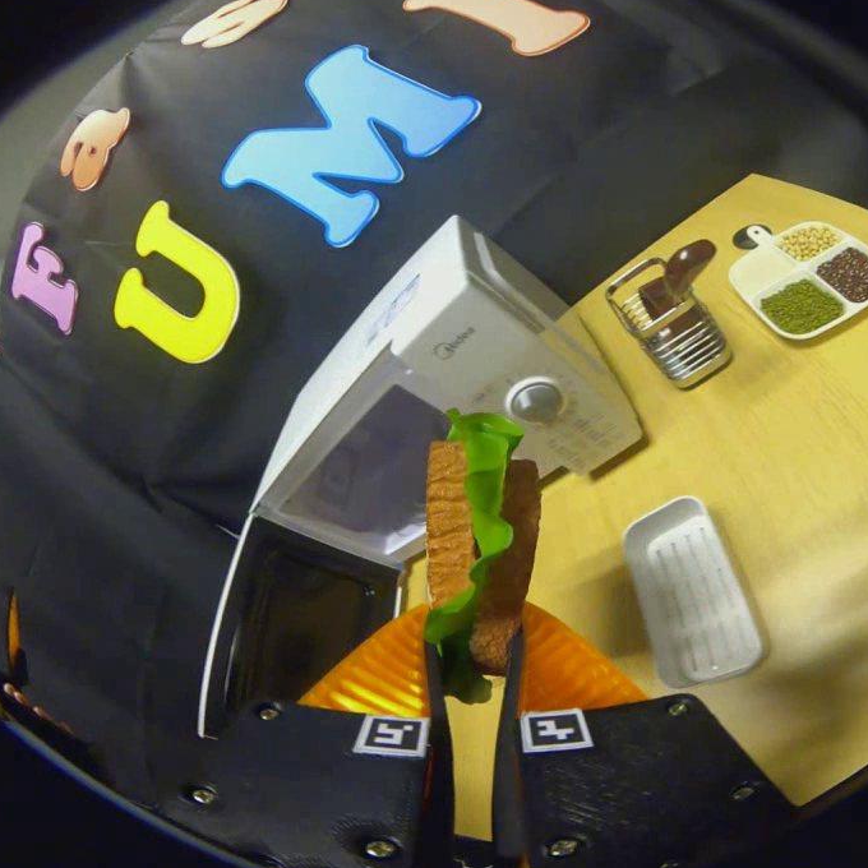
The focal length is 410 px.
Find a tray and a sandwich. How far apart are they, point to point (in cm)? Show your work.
Tray: at (687, 587), depth ≈ 26.0 cm
Sandwich: at (483, 498), depth ≈ 11.9 cm
Offset across the image ≈ 20.0 cm
Depth offset = 26.0 − 11.9 = 14.1 cm
Distance = √(offset across the image² + depth offset²) = √(20.0² + 14.1²) = 24.5 cm
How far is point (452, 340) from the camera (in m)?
0.280
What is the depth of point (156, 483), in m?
0.843
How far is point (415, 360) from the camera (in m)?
0.292
